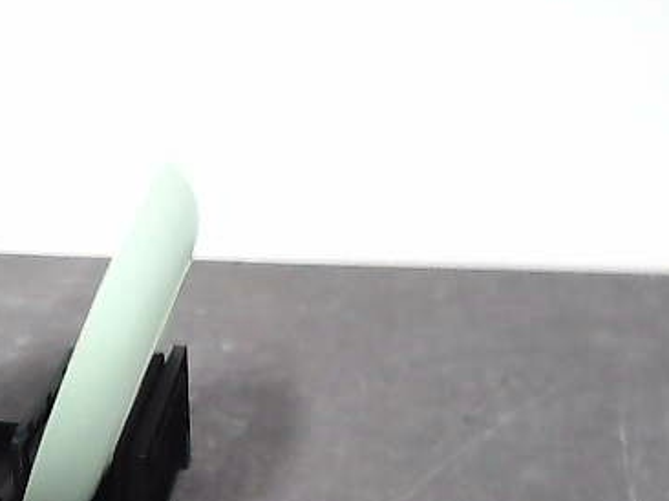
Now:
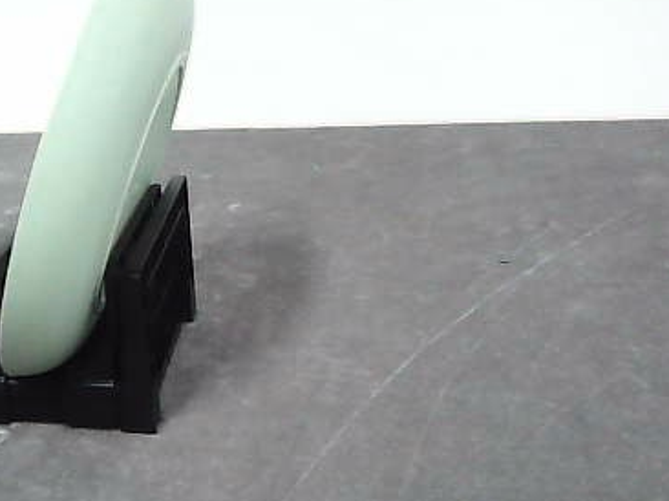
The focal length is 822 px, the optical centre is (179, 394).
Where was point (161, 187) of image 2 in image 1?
[164, 356]
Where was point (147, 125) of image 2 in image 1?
[158, 337]
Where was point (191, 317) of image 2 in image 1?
[185, 463]
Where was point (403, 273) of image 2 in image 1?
[377, 427]
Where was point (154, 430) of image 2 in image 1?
out of view
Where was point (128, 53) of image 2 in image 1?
[146, 287]
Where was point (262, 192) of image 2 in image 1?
[253, 333]
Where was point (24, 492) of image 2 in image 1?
out of view
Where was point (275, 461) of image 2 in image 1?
out of view
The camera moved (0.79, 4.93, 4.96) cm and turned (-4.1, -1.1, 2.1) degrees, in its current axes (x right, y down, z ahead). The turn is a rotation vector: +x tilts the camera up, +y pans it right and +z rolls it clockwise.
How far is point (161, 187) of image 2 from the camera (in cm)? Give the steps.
Match in image 1: (164, 356)
Lens distortion: small
With the camera's turn undone = (164, 356) rotated by (4.1, 1.1, -2.1) degrees = (177, 297)
Parallax in y = 297 - 187 = 110 px
Pixels from centre = 297 - 394 = -97 px
Depth = (focal length * move down - pixels from centre * move ahead) / parallax = (822 * 4.93 - (-97) * 4.96) / 110 = (4052.46 - (-481.12)) / 110 = 4533.58 / 110 = 41.2 cm
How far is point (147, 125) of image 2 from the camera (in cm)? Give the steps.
Match in image 1: (158, 337)
Lens distortion: small
With the camera's turn undone = (158, 337) rotated by (4.1, 1.1, -2.1) degrees = (171, 278)
Parallax in y = 278 - 125 = 153 px
Pixels from centre = 278 - 394 = -116 px
Depth = (focal length * move down - pixels from centre * move ahead) / parallax = (822 * 4.93 - (-116) * 4.96) / 153 = (4052.46 - (-575.36)) / 153 = 4627.82 / 153 = 30.2 cm
